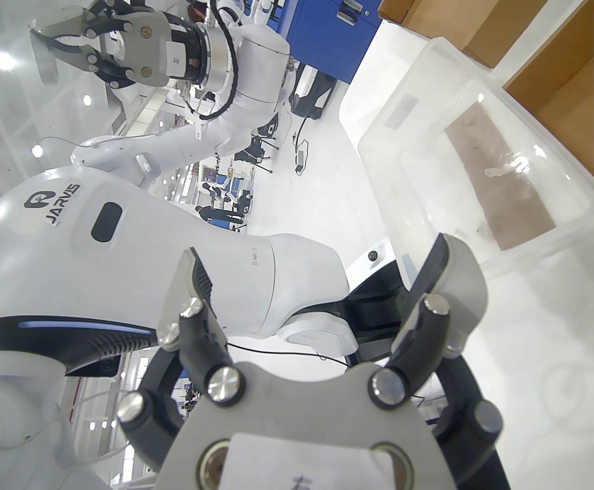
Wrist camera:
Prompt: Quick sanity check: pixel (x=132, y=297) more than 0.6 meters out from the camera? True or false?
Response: False

